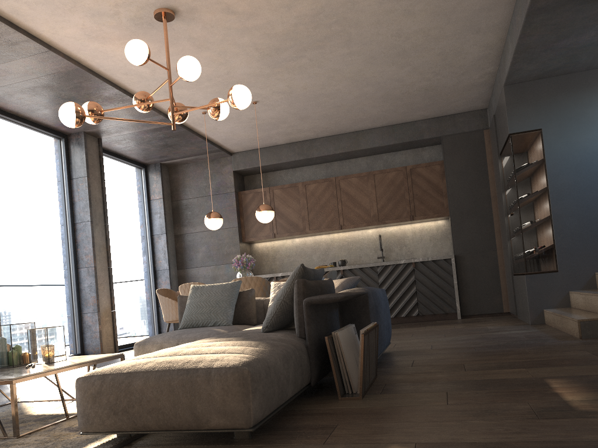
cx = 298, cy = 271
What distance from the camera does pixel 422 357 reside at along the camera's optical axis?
4098 mm

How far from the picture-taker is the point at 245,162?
8.61 metres

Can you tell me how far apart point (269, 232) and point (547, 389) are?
6.39 metres

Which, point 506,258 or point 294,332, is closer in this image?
point 294,332

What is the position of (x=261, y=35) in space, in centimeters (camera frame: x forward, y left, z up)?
(487, 35, 222)

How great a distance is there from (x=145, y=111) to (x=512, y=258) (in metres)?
4.87

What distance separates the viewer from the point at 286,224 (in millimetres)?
8549

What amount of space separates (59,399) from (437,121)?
255 inches

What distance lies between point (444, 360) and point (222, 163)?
19.6 ft

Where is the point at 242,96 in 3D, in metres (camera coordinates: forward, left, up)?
(3.97, 0.44, 1.35)

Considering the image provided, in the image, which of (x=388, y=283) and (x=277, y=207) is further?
(x=277, y=207)

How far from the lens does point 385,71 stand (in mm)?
5948

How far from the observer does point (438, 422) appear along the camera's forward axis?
86.9 inches

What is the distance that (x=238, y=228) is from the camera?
28.3 feet

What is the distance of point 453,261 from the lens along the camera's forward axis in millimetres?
7588

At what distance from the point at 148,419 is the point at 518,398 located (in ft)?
5.66

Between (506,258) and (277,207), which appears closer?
(506,258)

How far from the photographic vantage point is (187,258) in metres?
8.87

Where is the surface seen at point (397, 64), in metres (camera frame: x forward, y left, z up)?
(5.79, -1.10, 2.32)

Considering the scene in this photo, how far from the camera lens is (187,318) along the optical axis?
4.63 meters

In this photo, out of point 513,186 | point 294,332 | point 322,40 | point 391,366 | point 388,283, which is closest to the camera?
point 294,332

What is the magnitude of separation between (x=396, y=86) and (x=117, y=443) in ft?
18.1

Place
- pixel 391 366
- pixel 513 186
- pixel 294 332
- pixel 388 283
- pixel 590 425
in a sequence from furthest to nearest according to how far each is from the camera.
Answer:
pixel 388 283, pixel 513 186, pixel 391 366, pixel 294 332, pixel 590 425
